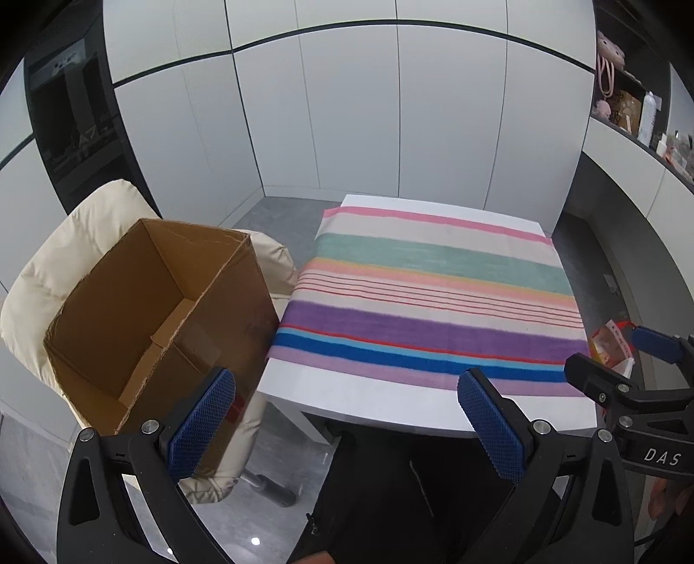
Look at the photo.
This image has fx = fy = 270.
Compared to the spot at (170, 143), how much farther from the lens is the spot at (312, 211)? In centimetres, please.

62 centimeters

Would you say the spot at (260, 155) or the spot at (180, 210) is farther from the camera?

the spot at (260, 155)

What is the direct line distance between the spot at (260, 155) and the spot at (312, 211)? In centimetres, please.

51 centimeters

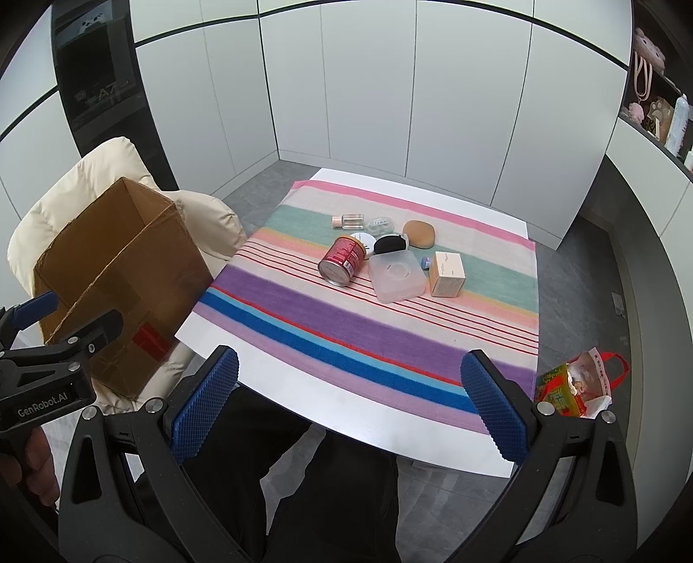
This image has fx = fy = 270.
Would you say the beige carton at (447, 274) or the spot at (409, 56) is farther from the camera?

the spot at (409, 56)

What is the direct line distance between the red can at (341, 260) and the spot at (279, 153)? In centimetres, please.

157 centimeters

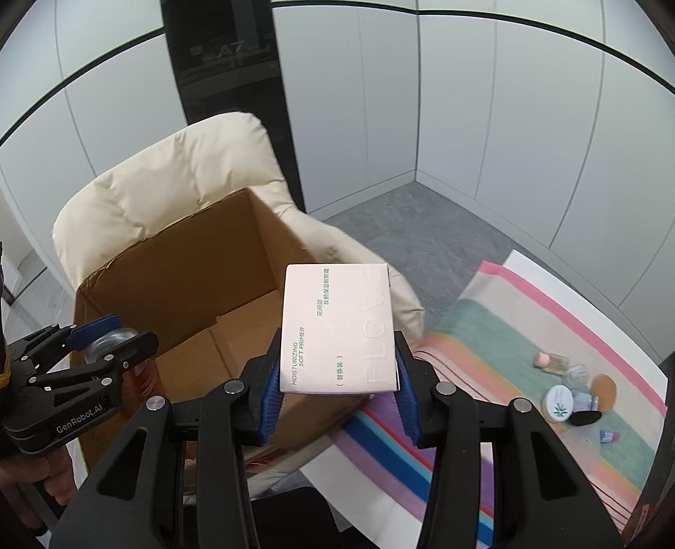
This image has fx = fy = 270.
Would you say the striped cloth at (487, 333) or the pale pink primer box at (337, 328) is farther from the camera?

the striped cloth

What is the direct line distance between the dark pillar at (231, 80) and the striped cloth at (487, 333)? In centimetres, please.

101 centimeters

